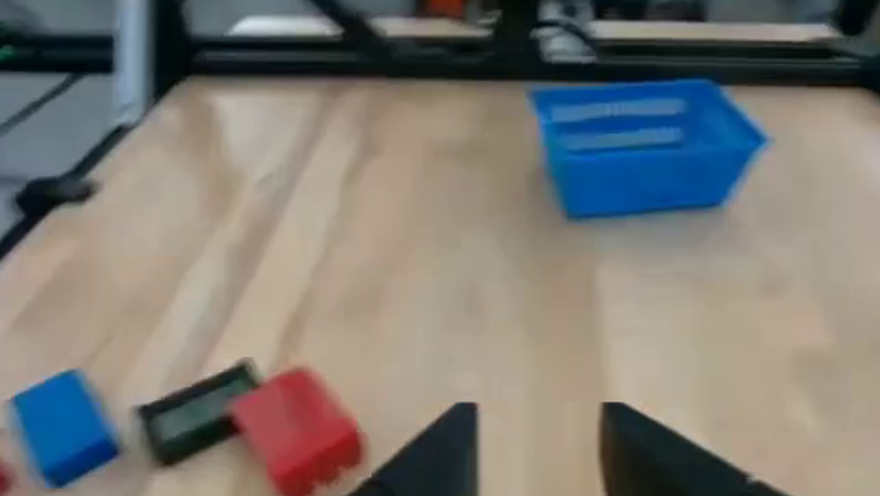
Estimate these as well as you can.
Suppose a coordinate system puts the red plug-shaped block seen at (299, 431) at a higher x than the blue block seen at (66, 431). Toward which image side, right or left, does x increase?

Right

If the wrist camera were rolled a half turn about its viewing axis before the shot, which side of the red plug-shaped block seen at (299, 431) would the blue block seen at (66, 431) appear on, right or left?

Right

